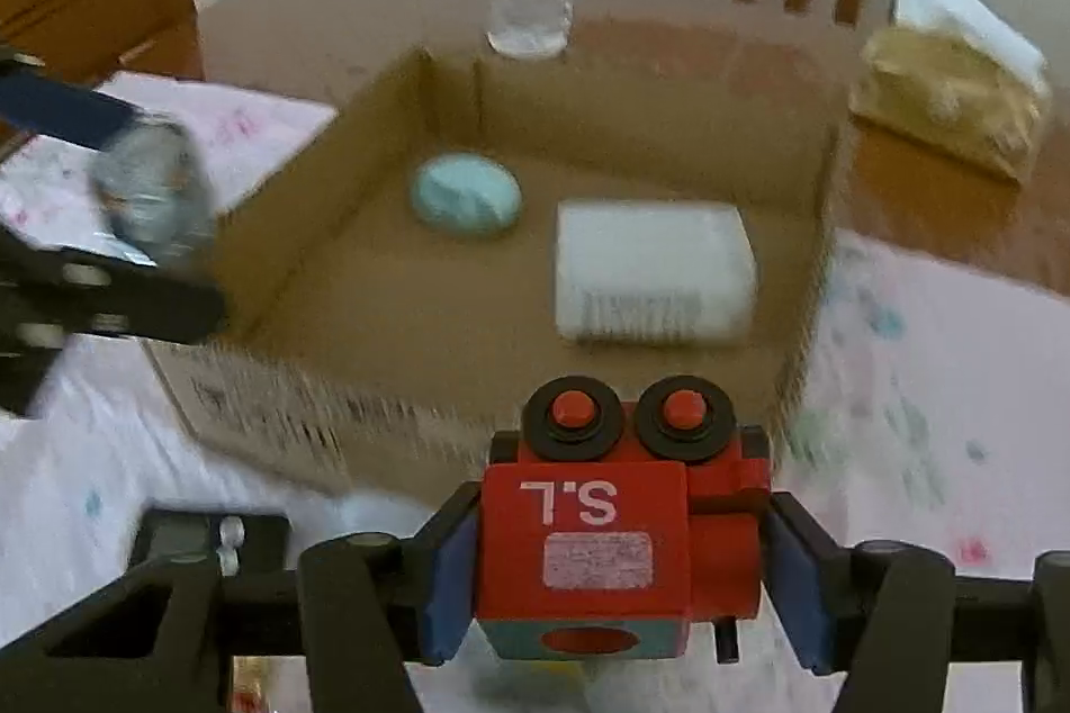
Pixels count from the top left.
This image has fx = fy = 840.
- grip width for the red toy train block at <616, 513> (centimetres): 4.4
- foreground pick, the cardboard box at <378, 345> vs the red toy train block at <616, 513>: red toy train block
